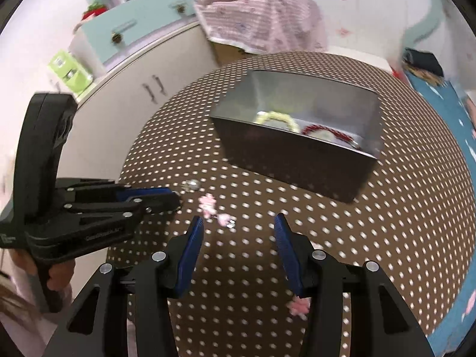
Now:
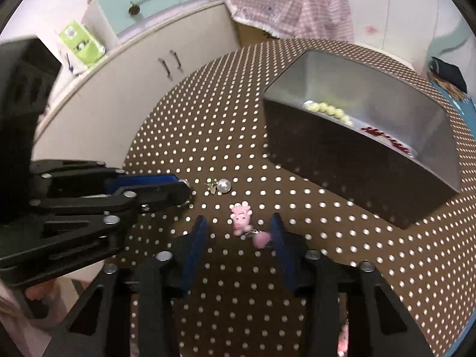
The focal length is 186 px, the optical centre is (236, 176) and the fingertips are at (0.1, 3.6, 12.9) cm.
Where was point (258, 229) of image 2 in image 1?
[221, 212]
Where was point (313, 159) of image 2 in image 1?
[260, 158]
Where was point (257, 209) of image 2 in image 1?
[219, 199]
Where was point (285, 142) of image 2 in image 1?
[237, 148]
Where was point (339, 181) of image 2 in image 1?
[283, 171]
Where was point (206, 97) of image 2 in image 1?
[182, 118]
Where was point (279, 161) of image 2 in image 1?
[235, 162]
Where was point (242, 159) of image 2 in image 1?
[208, 164]
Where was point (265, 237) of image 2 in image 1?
[227, 220]
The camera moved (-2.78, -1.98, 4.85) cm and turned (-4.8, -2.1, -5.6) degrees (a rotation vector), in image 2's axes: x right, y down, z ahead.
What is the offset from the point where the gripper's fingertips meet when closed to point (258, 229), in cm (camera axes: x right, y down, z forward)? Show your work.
In image 1: (221, 212)
Lens distortion: small
Without the rotation = (221, 212) rotated by (4.8, 2.1, 5.6) degrees = (225, 195)
Parallax in y = 195 - 229 = -34 px
Pixels from centre = 195 - 176 = 19 px
Depth = (focal length × move down - pixels from centre × move ahead) / parallax = (186 × (-1.98) - 19 × 4.85) / (-34) = (-368.28 - 92.15) / (-34) = -460.43 / (-34) = 13.5 cm
Right of the camera = (x - centre x) × depth / focal length = (258 - 236) × 13.5 / 186 = 1.6 cm
Down from the camera = (y - centre y) × depth / focal length = (229 - 176) × 13.5 / 186 = 3.8 cm
Offset = (right, down, depth) - fingertips = (1.6, 3.8, 13.5) - (0.1, 3.6, 12.9) = (1.5, 0.2, 0.6) cm
Would closing now pinch that exact spot? yes
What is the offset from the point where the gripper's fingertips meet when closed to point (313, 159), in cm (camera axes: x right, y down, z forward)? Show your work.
In image 1: (260, 158)
Lens distortion: too large to triangulate
Estimated depth ≈ 12.2 cm
Right of the camera ≈ 5.4 cm
Down from the camera ≈ -1.2 cm
Offset = (right, down, depth) - fingertips = (5.4, -1.2, 12.2) - (0.1, 3.6, 12.9) = (5.3, -4.8, -0.7) cm
Would closing now pinch that exact spot? no
